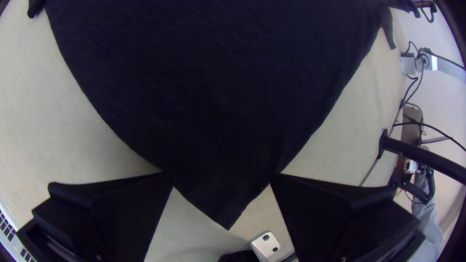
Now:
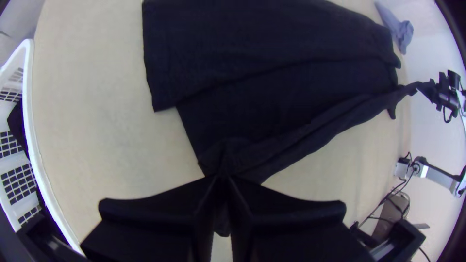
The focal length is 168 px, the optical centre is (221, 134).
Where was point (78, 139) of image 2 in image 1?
out of view
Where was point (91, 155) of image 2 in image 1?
out of view
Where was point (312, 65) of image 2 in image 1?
out of view
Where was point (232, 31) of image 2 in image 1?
out of view
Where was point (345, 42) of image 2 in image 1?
out of view
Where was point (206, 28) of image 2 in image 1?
out of view
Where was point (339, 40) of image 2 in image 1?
out of view
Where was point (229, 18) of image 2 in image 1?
out of view
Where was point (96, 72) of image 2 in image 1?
out of view
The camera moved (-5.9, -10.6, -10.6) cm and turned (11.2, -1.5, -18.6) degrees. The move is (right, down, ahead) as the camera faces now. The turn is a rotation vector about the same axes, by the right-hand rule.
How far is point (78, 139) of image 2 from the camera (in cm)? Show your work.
Match in image 1: out of view, so can't triangulate
Depth by eye ≈ 15.7 cm
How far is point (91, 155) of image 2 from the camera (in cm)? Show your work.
Match in image 1: out of view, so can't triangulate
Depth by eye ≈ 16.4 cm
